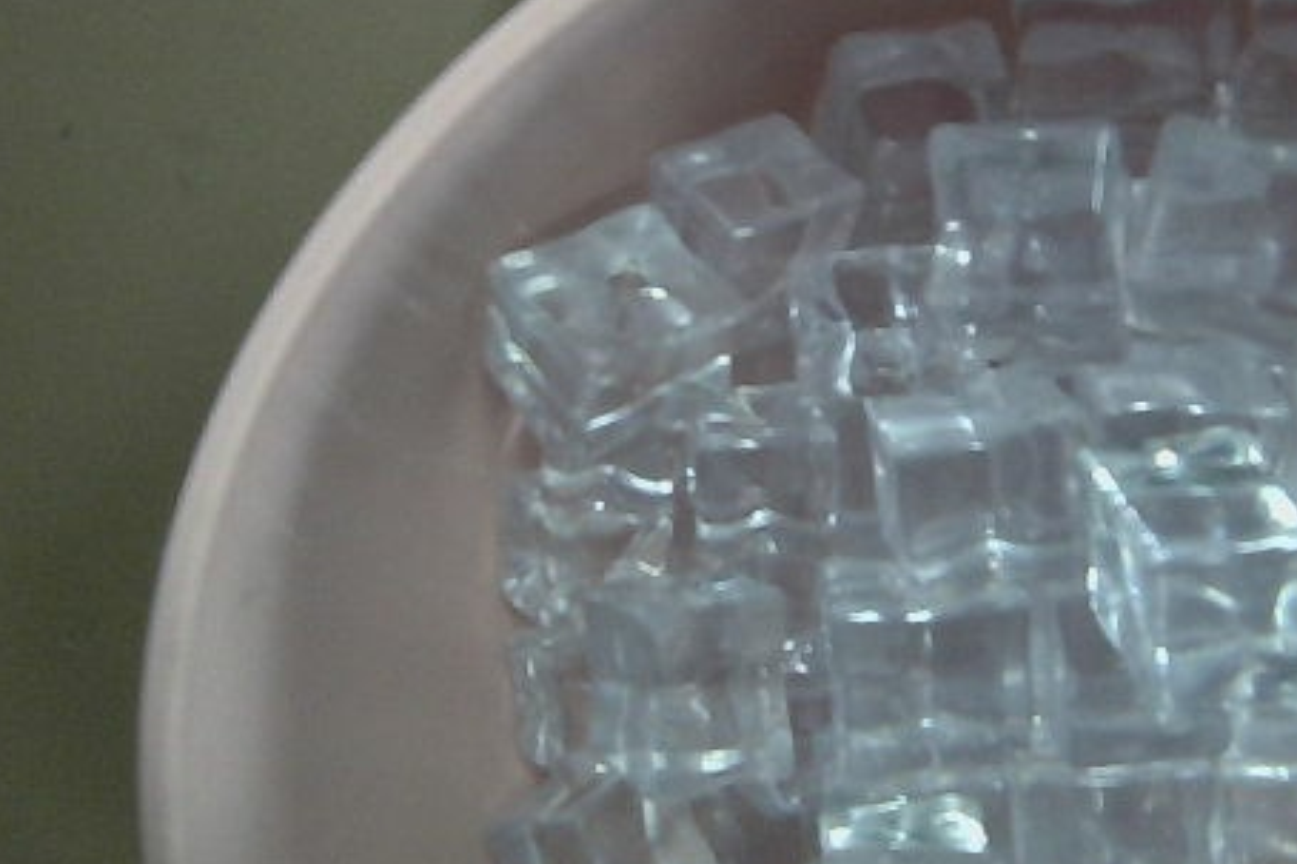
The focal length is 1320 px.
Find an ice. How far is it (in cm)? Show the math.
Location: (1252, 243)
Edges: (1242, 336), (1269, 144)
Size in pixels = √((1269 - 1242)² + (336 - 144)²) = 194 px
Physical size ≈ 2.2 cm
Distance = focal length · physical size / size in pixels = 1320 · 2.2 / 194 = 15.0 cm
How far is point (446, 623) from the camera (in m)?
0.173
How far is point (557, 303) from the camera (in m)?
0.161
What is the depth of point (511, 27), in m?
0.112
